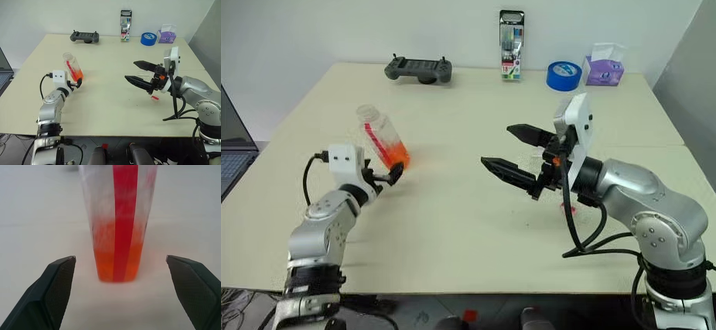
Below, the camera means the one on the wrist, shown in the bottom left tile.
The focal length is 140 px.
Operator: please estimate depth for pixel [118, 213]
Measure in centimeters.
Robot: About 9.0 cm.
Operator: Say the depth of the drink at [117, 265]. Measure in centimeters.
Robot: About 12.1 cm.
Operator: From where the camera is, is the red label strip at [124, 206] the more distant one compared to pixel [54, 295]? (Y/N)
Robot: Y.
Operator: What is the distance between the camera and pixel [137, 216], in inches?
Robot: About 3.6 in.
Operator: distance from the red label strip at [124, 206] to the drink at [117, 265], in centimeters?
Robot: About 5.4 cm.
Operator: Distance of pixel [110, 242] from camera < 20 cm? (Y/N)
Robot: Y.
